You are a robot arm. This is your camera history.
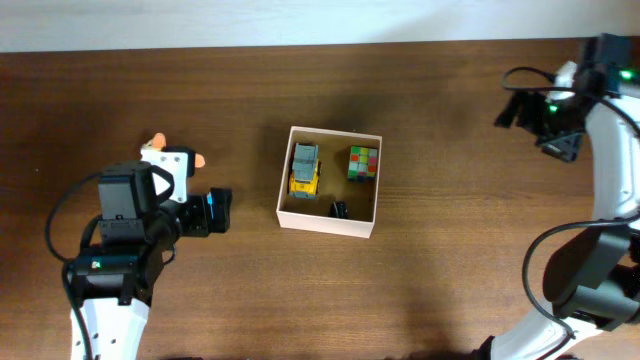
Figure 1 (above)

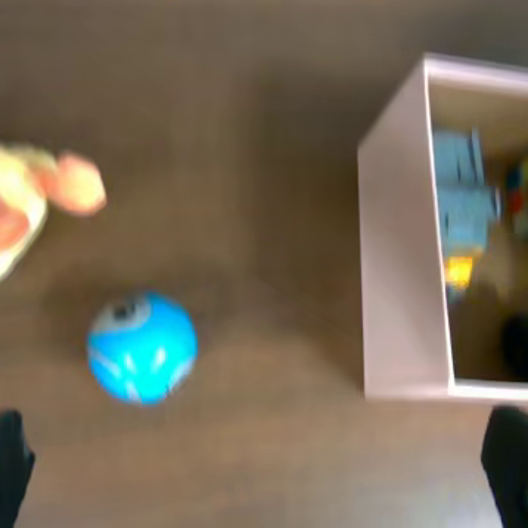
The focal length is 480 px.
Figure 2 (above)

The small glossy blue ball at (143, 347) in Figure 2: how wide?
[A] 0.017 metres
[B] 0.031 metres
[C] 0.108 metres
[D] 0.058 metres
D

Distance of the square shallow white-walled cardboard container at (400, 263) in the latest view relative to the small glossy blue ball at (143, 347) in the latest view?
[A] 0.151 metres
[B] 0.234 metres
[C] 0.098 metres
A

